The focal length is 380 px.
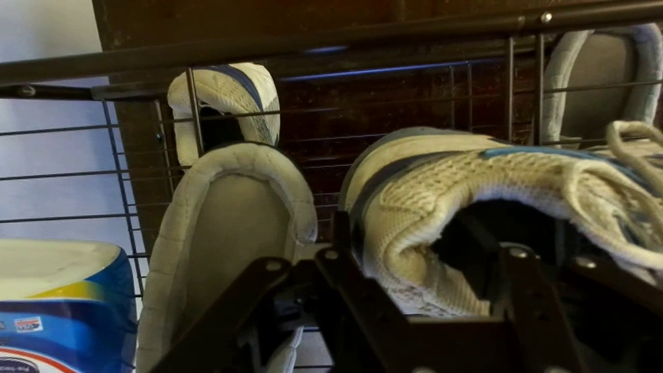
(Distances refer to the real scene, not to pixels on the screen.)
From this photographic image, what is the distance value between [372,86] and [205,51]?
1.112 feet

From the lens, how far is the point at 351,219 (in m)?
0.166

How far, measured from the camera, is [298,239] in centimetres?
20.4

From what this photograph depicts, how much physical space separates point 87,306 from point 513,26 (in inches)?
11.06

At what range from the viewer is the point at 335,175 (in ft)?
1.851

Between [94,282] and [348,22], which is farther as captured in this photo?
[348,22]

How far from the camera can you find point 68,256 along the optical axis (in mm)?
229

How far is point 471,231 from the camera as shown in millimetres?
146

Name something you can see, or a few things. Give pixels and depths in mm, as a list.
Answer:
- sneaker [414,181]: 153 mm

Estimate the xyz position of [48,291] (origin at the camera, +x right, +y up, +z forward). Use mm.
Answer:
(-150, -54, 199)

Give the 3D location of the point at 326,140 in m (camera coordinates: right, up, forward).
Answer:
(-0.012, 0.071, 0.553)

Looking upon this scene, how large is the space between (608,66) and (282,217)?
32.0cm

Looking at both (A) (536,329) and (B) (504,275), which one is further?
(B) (504,275)

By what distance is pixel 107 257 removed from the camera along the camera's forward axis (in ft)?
0.771

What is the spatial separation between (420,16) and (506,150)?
16.07 inches

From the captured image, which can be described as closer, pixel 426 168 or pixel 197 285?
pixel 426 168

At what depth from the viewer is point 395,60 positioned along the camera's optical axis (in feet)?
1.253

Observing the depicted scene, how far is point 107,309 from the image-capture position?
0.740 feet
